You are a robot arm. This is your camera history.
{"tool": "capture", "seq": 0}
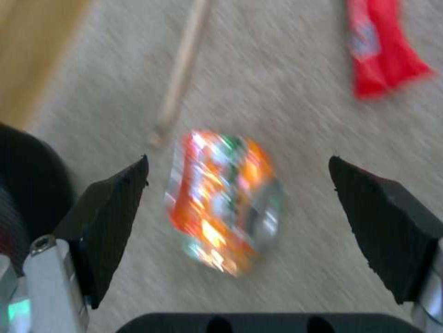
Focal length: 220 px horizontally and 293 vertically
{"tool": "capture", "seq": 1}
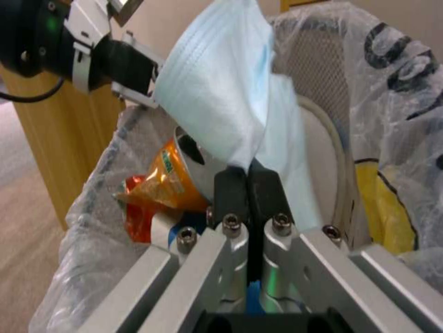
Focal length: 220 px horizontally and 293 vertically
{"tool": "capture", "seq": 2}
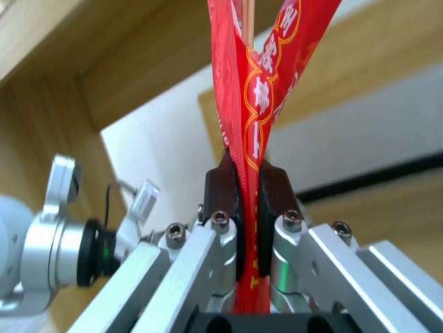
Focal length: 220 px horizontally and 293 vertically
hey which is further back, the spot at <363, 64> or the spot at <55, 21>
the spot at <55, 21>
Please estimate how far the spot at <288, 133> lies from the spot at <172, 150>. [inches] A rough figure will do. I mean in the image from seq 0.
~6 inches
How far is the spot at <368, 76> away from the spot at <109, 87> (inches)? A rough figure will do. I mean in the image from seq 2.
~32 inches
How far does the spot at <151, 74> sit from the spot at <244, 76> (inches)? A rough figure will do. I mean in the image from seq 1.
~8 inches
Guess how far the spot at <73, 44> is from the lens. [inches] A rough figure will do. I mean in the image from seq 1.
~10 inches
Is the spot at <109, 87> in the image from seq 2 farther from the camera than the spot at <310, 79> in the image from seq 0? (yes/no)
yes
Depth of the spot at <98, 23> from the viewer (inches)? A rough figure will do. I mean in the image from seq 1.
~10 inches
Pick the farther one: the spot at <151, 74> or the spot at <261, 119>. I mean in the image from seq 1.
the spot at <151, 74>
